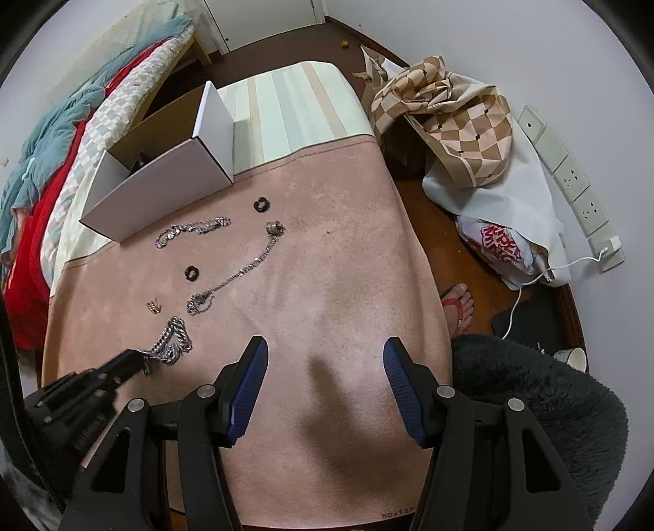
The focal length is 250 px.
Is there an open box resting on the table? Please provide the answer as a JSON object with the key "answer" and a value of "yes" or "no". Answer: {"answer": "yes"}
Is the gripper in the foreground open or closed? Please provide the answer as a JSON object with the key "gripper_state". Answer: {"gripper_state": "open"}
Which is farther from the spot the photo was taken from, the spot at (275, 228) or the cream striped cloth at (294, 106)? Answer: cream striped cloth
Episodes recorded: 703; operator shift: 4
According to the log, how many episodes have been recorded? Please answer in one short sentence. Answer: A total of 703 episodes have been recorded.
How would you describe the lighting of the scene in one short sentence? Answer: The scene is well lit, with soft shadows falling on the table covering.
